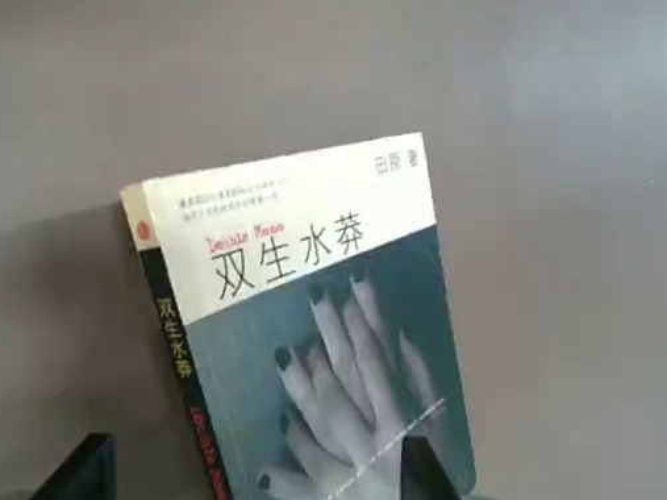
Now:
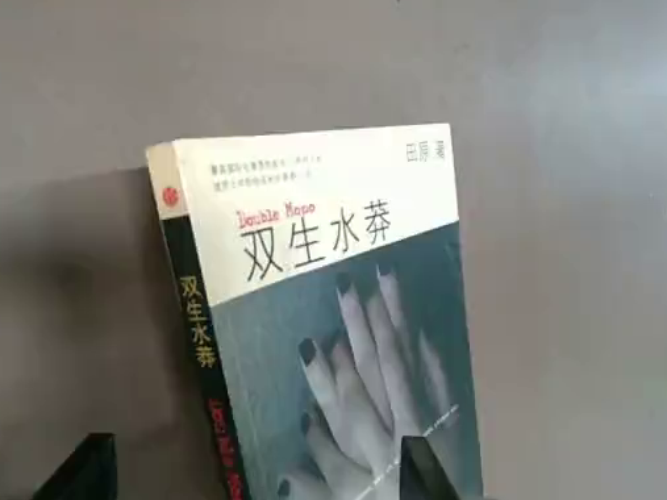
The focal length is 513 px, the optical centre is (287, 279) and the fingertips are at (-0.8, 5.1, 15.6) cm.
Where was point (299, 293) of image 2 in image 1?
[272, 305]
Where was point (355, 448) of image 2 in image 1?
[336, 443]
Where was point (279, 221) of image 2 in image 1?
[248, 243]
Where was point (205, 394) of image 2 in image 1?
[186, 400]
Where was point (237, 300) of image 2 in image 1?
[210, 317]
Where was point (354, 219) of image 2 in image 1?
[325, 232]
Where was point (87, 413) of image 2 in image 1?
[84, 412]
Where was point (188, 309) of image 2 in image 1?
[166, 327]
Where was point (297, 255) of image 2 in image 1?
[269, 272]
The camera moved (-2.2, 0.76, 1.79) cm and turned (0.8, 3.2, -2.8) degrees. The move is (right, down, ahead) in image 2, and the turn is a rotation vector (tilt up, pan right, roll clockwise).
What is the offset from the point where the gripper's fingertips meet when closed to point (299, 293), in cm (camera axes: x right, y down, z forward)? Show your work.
Same point in image 1: (272, 305)
Lens distortion: small
Without the rotation = (272, 305) rotated by (-0.8, -3.2, 2.8) degrees = (242, 311)
Shift in x = 242 - 299 = -57 px
Pixels from centre = 242 - 287 = -45 px
Depth = (focal length * move right - pixels from centre * move ahead) / shift = (513 * (-2.2) - (-45) * 1.79) / (-57) = (-1128.6 - (-80.55)) / (-57) = -1048.05 / (-57) = 18.4 cm
Right of the camera = (x - centre x) * depth / focal length = (299 - 287) * 18.4 / 513 = 0.4 cm
Down from the camera = (y - centre y) * depth / focal length = (293 - 279) * 18.4 / 513 = 0.5 cm
From the fingertips = (right, down, depth) - fingertips = (0.4, 0.5, 18.4) - (-0.8, 5.1, 15.6) = (1.2, -4.6, 2.8) cm
Would closing now pinch that exact spot? no
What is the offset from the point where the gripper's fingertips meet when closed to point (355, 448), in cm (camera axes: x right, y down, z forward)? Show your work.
Same point in image 1: (336, 443)
Lens distortion: small
Without the rotation = (336, 443) rotated by (-0.8, -3.2, 2.8) degrees = (299, 452)
Shift in x = 299 - 355 = -56 px
Pixels from centre = 299 - 287 = 12 px
Depth = (focal length * move right - pixels from centre * move ahead) / shift = (513 * (-2.2) - 12 * 1.79) / (-56) = (-1128.6 - 21.48) / (-56) = -1150.08 / (-56) = 20.5 cm
Right of the camera = (x - centre x) * depth / focal length = (355 - 287) * 20.5 / 513 = 2.7 cm
Down from the camera = (y - centre y) * depth / focal length = (448 - 279) * 20.5 / 513 = 6.8 cm
From the fingertips = (right, down, depth) - fingertips = (2.7, 6.8, 20.5) - (-0.8, 5.1, 15.6) = (3.5, 1.7, 4.9) cm
Would closing now pinch that exact spot? no
